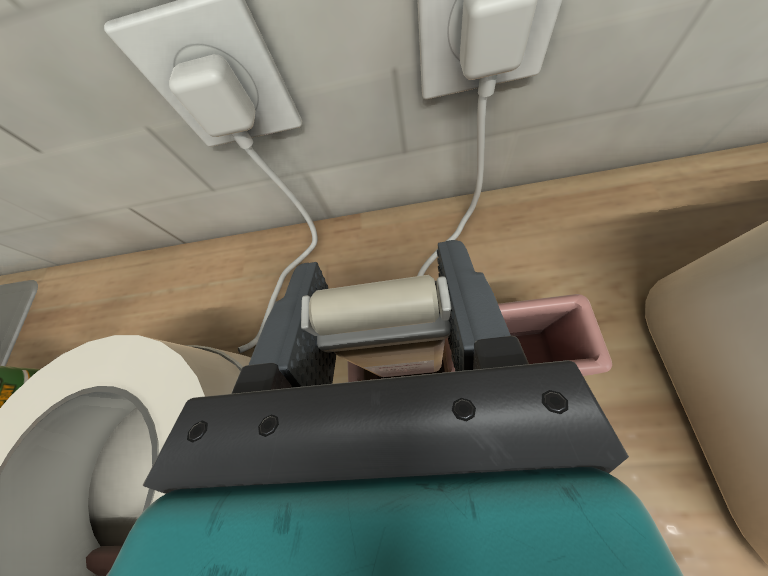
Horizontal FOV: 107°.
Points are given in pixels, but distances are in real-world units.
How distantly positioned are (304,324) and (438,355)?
0.070 m

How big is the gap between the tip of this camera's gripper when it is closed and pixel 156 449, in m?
0.166

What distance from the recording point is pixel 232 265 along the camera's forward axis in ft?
1.149

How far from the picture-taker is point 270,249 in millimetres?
349

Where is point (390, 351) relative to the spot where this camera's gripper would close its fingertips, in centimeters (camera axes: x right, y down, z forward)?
(0.3, 2.7, -1.7)

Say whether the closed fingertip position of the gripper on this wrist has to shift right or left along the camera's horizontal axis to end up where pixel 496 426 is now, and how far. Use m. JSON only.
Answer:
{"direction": "right", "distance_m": 0.022}

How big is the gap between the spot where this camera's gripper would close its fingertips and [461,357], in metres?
0.056

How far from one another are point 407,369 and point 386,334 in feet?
0.250

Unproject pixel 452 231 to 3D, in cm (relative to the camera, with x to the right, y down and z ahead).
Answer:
(7.6, -6.3, 31.5)

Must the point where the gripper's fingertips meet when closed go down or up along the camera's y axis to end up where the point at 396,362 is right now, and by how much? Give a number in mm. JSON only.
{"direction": "down", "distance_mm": 39}

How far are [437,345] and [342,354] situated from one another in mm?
38

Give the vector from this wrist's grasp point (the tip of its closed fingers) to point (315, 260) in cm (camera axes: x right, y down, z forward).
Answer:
(-8.0, -3.1, 20.1)

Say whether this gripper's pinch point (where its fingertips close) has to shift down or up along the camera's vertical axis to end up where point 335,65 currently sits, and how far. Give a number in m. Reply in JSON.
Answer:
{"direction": "up", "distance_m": 0.152}

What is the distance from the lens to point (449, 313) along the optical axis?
9.2 centimetres

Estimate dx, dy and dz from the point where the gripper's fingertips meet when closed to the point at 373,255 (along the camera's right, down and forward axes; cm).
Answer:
(-1.2, -3.5, 19.0)

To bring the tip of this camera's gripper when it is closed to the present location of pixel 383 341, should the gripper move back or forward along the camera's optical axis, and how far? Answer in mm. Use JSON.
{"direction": "back", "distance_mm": 29}

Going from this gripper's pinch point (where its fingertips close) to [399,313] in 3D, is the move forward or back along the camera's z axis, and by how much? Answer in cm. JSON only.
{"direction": "back", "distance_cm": 4.2}

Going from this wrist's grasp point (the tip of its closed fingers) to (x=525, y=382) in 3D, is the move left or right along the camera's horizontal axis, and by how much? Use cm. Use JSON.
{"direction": "right", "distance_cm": 3.0}

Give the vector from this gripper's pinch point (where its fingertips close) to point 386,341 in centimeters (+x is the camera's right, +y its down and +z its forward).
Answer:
(0.1, 2.1, -2.9)

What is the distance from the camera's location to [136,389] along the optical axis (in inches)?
7.17
